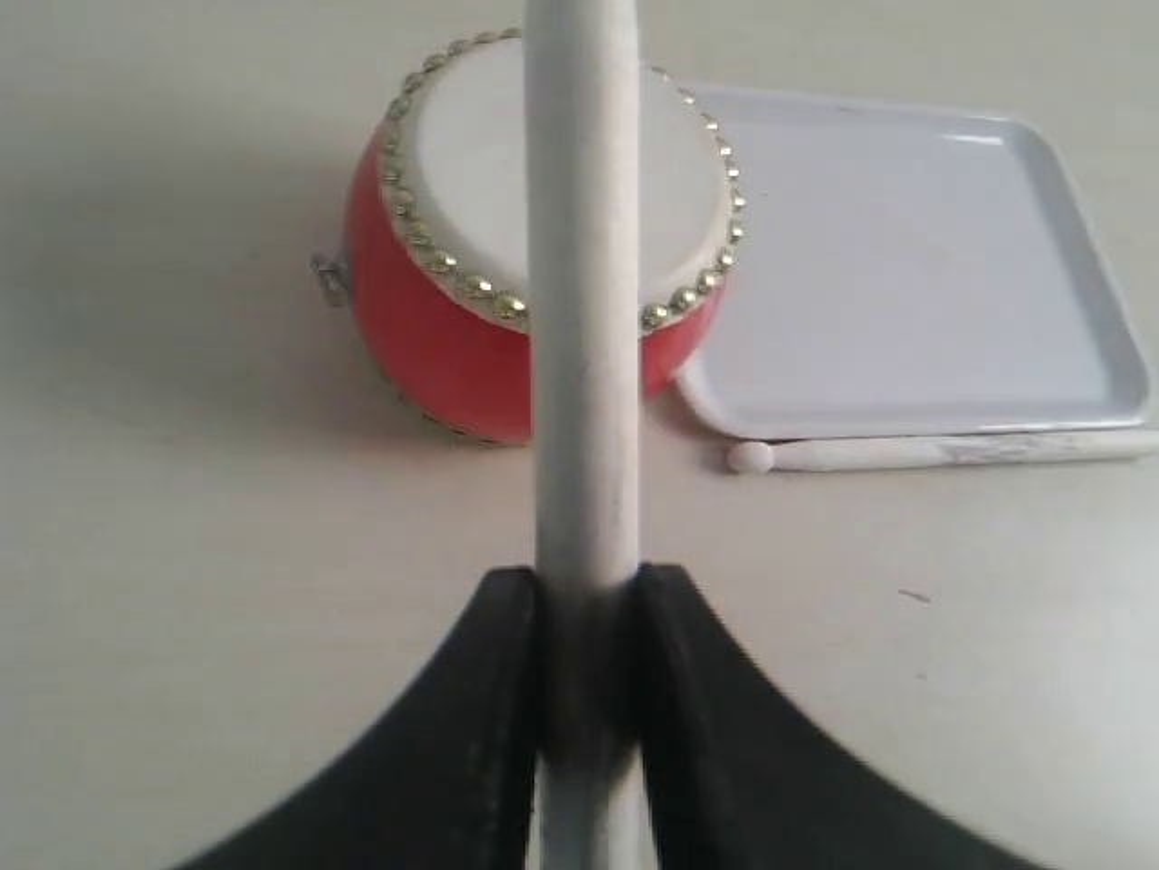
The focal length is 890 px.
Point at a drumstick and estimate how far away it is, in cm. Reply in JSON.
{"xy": [582, 44], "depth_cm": 9.8}
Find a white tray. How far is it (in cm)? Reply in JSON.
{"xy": [924, 289], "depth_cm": 44.8}
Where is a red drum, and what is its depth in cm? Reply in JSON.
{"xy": [437, 212], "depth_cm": 26.4}
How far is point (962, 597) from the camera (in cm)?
38.0
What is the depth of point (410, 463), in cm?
34.2
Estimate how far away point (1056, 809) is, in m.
0.35
